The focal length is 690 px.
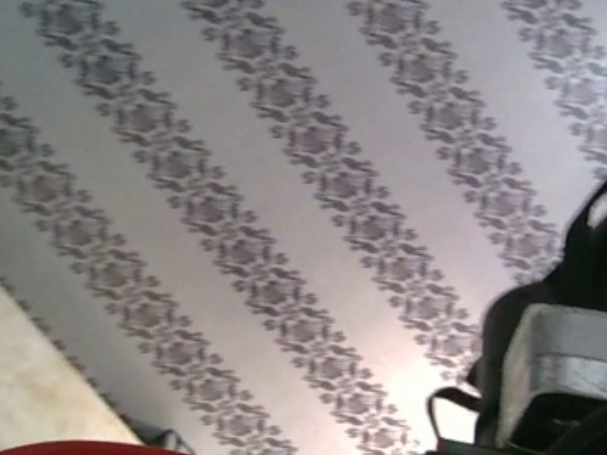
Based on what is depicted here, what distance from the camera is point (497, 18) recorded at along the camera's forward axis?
0.69m

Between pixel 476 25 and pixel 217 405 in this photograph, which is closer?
pixel 476 25

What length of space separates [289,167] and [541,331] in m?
0.58

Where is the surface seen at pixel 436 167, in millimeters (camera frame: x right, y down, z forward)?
(144, -65, 744)

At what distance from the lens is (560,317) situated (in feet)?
0.55

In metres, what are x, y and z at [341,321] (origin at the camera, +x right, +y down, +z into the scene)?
(0.045, 0.108, 0.797)

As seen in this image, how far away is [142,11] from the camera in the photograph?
2.227 feet

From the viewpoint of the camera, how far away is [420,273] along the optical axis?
783 millimetres

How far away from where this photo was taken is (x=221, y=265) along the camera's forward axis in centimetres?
76.7

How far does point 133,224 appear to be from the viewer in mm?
747

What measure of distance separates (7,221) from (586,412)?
2.273 feet

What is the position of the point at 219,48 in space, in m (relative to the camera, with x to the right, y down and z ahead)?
(-0.084, -0.181, 0.693)

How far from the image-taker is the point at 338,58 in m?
0.70

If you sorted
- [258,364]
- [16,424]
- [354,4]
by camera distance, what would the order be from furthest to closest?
1. [258,364]
2. [354,4]
3. [16,424]

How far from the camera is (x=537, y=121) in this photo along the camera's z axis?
73.2cm

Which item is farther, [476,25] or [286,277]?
[286,277]

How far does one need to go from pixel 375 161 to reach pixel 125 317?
0.33m

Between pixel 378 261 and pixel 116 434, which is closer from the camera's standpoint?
pixel 116 434

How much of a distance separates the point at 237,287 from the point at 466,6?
386 millimetres

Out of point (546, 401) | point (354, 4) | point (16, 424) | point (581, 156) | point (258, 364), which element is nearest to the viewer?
point (546, 401)

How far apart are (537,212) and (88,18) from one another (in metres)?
0.52

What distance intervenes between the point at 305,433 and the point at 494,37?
505 millimetres

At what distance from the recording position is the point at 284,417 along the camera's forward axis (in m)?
0.83
